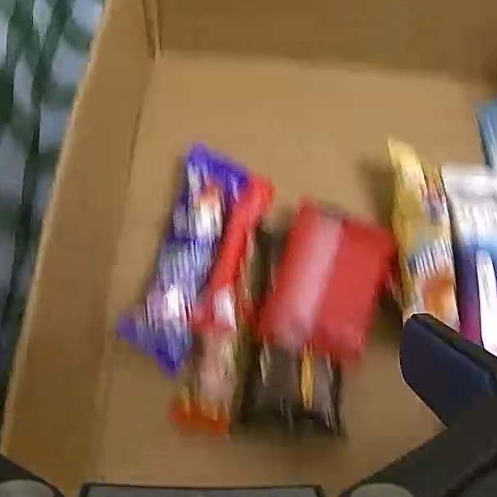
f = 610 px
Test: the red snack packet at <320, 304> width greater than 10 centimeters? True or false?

false

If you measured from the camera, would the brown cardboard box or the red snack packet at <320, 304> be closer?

the red snack packet

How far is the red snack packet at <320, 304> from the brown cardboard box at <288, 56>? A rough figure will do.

18 centimeters

